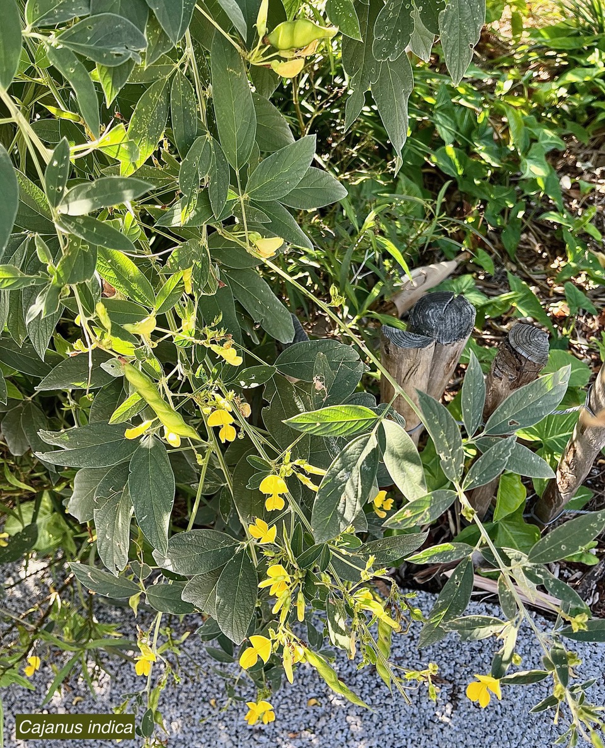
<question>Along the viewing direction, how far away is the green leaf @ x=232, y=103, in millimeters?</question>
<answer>545 mm</answer>
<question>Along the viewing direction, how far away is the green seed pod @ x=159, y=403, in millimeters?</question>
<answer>533 mm</answer>
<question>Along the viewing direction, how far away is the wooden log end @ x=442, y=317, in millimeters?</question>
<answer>927 mm</answer>
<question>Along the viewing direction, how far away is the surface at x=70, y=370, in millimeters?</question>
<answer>690 mm</answer>
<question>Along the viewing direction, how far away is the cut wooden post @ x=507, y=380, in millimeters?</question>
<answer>993 mm</answer>
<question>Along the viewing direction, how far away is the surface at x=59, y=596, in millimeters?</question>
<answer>1119 mm</answer>
